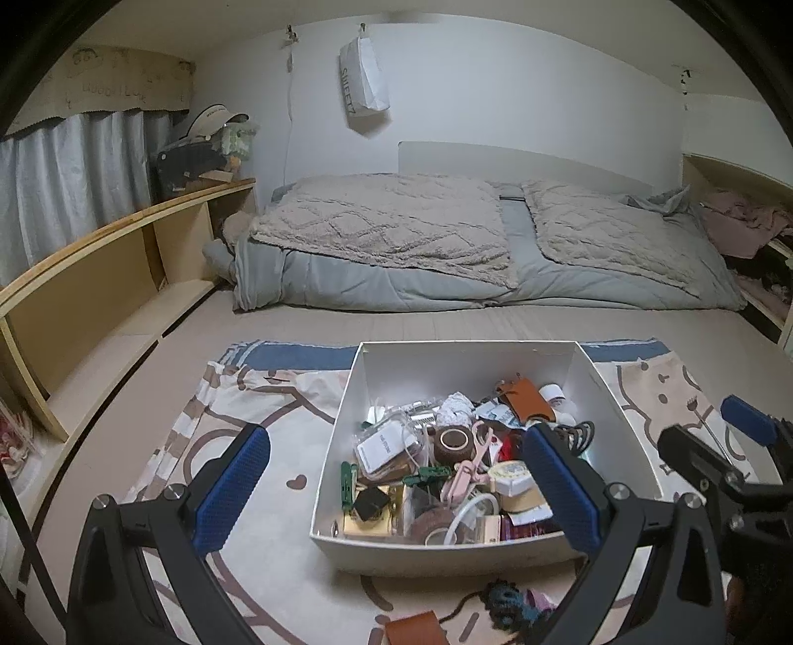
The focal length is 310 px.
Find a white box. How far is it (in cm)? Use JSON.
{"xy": [347, 427], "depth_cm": 31.8}
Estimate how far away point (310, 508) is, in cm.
30.0
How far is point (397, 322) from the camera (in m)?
0.672
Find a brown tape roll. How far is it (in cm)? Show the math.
Location: (452, 440)
Endpoints: (433, 446), (474, 444)
Size in the image = sqrt((474 - 433)**2 + (446 - 444)**2) = 41 px
True size ~ 4.2 cm
Distance from the camera = focal length * true size / size in the image = 310 * 4.2 / 41 = 31.8 cm
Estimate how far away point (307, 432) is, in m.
0.395
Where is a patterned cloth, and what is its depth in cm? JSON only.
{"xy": [278, 397], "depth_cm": 42.3}
